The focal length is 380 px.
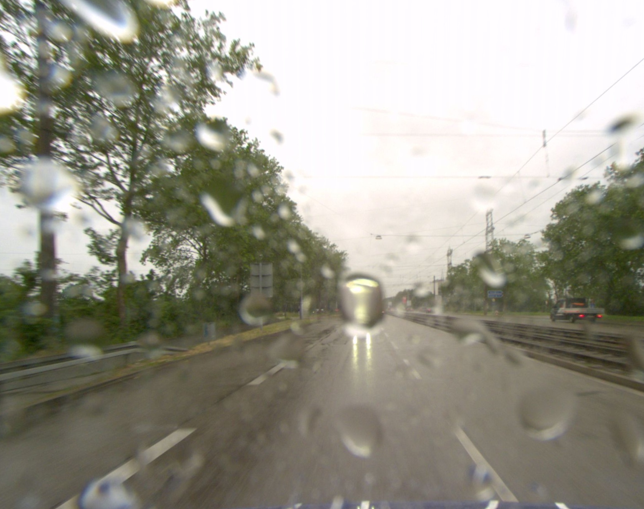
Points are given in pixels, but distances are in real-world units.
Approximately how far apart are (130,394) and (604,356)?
38.6ft

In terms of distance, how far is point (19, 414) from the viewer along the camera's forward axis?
21.2 ft

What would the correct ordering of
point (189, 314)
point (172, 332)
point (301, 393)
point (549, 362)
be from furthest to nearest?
point (189, 314), point (172, 332), point (549, 362), point (301, 393)

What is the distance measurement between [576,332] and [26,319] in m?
21.9

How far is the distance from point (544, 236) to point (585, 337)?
133ft

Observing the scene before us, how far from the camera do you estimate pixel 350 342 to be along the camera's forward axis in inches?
697

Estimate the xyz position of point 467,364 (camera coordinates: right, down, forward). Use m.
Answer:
(3.77, 2.81, 9.08)

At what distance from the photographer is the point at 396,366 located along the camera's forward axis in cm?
918

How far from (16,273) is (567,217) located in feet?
169

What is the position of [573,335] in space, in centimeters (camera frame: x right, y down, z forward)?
(1052, 333, 1437)

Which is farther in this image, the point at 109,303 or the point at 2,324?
the point at 109,303

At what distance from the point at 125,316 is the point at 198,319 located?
11.4 m

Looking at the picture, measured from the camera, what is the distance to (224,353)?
600 inches

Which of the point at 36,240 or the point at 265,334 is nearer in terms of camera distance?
the point at 36,240

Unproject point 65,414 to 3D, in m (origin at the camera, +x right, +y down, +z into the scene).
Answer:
(-4.42, 2.83, 6.89)

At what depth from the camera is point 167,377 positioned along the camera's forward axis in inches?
398

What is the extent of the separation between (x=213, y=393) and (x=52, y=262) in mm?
9445

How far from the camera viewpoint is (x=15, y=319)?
13.9 m

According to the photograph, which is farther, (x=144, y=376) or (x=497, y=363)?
(x=144, y=376)

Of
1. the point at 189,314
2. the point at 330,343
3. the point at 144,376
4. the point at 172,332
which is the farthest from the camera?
the point at 189,314

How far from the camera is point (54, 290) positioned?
13777 millimetres

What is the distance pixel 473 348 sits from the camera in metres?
12.2

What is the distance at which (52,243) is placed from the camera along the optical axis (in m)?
14.0
